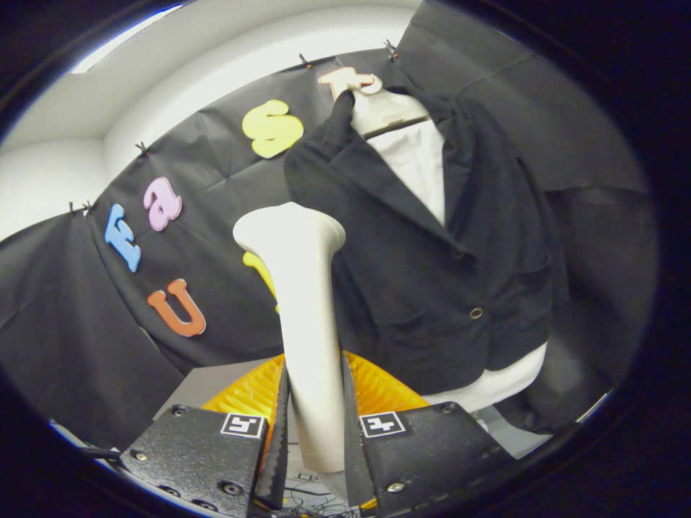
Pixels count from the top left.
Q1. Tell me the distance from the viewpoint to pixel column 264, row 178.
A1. Around 647mm.

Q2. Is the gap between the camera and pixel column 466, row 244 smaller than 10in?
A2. No.

